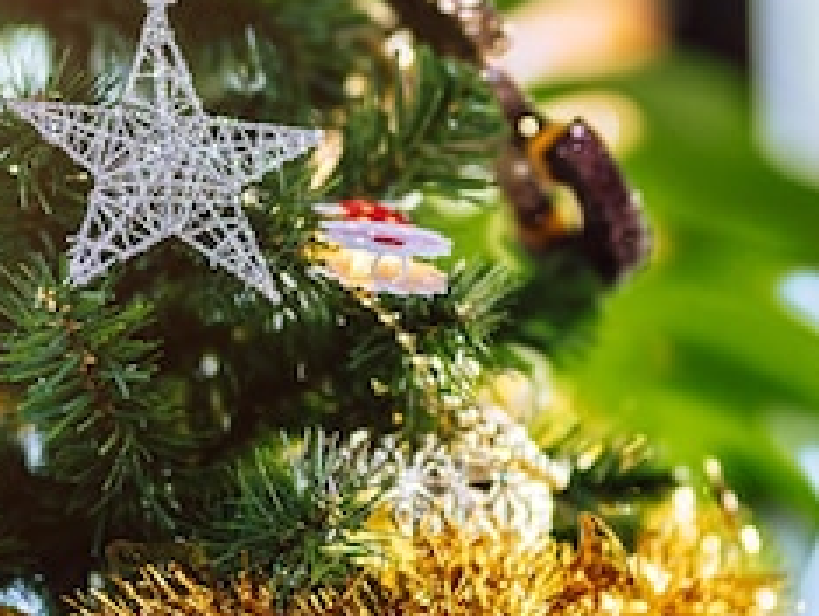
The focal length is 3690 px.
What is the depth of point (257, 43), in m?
1.199
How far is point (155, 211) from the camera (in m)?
1.077
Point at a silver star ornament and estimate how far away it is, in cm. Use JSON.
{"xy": [166, 166], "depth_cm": 107.7}
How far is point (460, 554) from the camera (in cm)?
110.4
